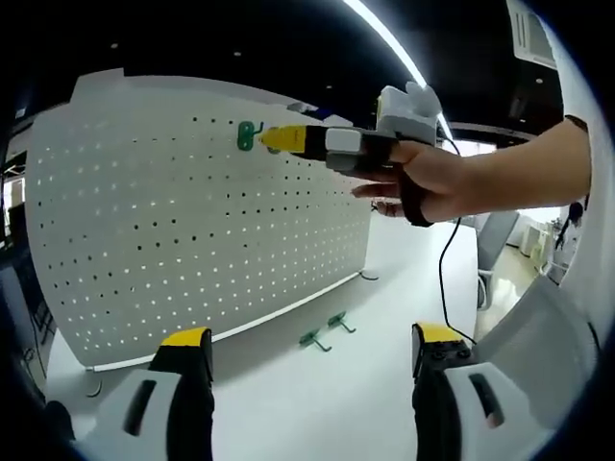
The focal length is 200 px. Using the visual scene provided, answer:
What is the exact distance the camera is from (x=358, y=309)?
404 millimetres

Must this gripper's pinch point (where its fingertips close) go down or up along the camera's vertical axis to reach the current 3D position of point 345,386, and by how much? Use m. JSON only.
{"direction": "down", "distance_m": 0.156}

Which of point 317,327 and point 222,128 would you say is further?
point 317,327

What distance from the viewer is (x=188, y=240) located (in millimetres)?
233

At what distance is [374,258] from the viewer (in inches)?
27.55

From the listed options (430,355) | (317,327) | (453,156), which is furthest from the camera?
(317,327)

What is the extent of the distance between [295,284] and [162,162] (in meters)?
0.317

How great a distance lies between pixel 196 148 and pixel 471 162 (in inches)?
12.28

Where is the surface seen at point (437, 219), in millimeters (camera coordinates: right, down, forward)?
(138, -17, 189)

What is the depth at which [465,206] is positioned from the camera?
0.519ft

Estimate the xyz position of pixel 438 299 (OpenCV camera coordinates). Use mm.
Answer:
(327, 164, 422)

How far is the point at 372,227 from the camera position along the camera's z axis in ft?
3.985

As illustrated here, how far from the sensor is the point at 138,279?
18.6cm

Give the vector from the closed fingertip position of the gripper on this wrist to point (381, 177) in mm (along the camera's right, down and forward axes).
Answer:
(86, -118, 99)

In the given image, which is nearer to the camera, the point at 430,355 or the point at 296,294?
the point at 430,355

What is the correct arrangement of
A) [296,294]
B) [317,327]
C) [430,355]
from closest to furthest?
1. [430,355]
2. [317,327]
3. [296,294]

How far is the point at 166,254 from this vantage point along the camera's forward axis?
0.213m

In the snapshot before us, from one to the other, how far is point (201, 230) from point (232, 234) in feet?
0.157

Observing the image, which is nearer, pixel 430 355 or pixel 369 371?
pixel 430 355

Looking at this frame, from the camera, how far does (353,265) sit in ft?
1.780

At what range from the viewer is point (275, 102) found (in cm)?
281.1

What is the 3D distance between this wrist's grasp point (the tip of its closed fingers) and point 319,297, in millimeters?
341

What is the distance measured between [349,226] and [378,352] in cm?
29.9

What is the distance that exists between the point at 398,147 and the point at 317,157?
0.088 metres

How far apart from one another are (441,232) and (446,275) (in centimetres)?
75.6

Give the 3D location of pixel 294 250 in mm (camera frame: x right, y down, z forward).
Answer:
(-28, 28, 373)

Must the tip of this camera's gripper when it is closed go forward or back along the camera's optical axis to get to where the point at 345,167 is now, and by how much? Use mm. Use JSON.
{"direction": "forward", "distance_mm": 86}
